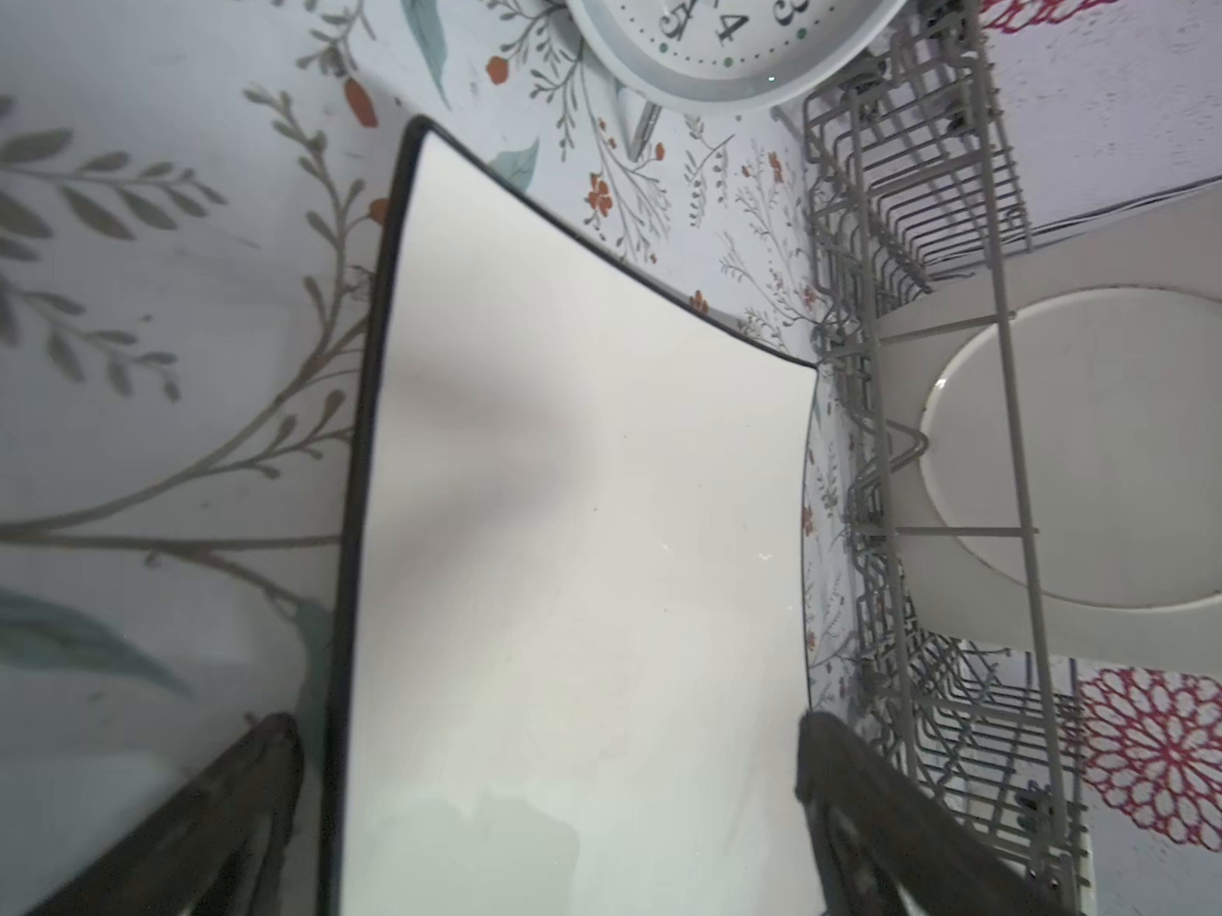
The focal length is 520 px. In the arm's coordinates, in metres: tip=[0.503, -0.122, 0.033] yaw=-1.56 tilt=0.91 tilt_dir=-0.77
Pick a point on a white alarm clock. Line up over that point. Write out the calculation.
White alarm clock: at (715, 46)
Spot straight below the gripper: (459, 705)
Offset right in the image ≈ 0.066 m
Offset up in the image ≈ 0.171 m
Image right, in the arm's axes = (cos(yaw), sin(yaw)) = (cos(-1.56), sin(-1.56)) = (0.011, -1.000)
Image up, in the arm's axes = (-sin(yaw), cos(yaw)) = (1.000, 0.011)
Move = offset right × image right + offset up × image up = 0.066 × (0.011, -1.000) + 0.171 × (1.000, 0.011) = (0.172, -0.064) m
Target = tip + move = (0.503, -0.122) + (0.172, -0.064) = (0.675, -0.186) m
Length of the move = √(0.172² + (-0.064)²) = 0.184 m
Lined up already (within 0.02 m)? 0.184 ≥ 0.02, so no
